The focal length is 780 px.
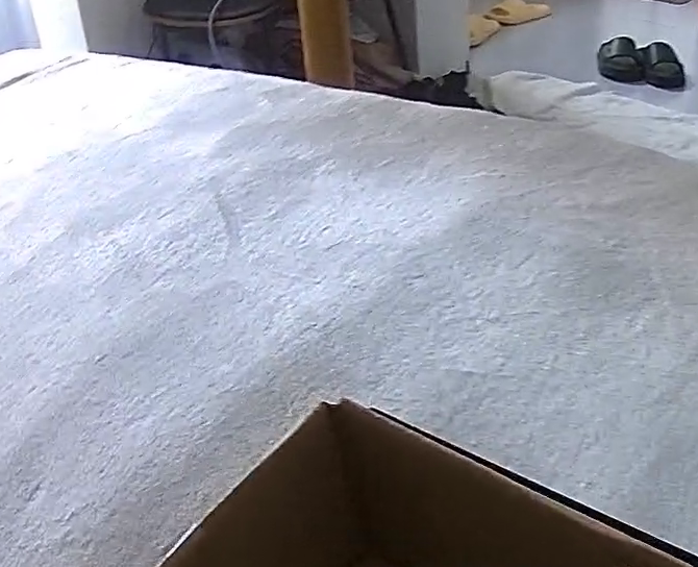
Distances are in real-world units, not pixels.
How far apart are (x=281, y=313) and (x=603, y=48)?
1.806m

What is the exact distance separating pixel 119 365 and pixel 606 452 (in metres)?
0.315

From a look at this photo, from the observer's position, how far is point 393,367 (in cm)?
46.0

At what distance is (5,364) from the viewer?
0.532 meters

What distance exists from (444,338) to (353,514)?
0.616ft

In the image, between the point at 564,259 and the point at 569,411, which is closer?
the point at 569,411

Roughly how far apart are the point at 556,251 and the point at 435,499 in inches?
12.24

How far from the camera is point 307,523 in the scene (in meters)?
0.293

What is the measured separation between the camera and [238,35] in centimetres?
155.1

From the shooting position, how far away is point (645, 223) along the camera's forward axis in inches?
22.09

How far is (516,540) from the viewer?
25.1 cm

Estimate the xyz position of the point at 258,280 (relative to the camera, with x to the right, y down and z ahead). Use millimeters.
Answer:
(-66, -3, 563)

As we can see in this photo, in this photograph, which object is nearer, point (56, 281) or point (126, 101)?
point (56, 281)

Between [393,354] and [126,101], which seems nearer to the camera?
[393,354]

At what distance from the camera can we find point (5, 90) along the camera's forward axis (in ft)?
3.730

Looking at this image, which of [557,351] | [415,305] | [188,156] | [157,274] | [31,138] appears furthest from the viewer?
[31,138]

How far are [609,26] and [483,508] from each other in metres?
2.459

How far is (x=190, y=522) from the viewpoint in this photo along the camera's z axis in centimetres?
38.0

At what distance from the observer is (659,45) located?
1.923m

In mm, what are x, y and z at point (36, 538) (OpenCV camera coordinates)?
(-179, 128, 388)

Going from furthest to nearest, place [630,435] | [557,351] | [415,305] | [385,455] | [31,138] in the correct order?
1. [31,138]
2. [415,305]
3. [557,351]
4. [630,435]
5. [385,455]

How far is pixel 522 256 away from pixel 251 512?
0.334 meters

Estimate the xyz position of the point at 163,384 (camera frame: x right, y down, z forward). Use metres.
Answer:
(-0.118, 0.058, 0.476)
